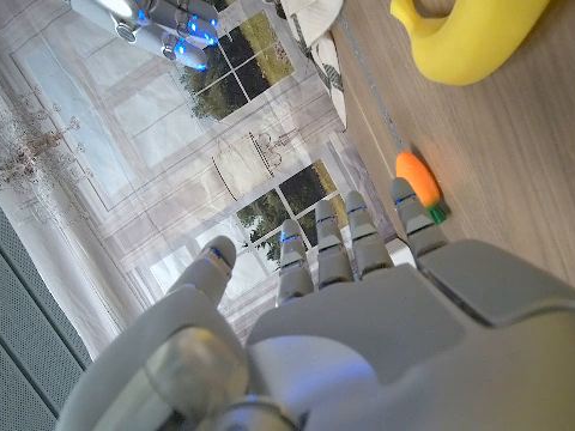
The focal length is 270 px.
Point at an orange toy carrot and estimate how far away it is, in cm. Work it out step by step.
Pixel: (411, 168)
Edge pixels: (398, 154), (438, 203)
Span in the image = √((438 − 398)² + (203 − 154)²) = 63 px
Real span ≈ 7.2 cm
Distance from the camera = focal length × real span / span in the image = 270 × 7.2 / 63 = 30.9 cm
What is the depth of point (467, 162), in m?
0.239
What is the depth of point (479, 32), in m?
0.124
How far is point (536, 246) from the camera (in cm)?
20.6
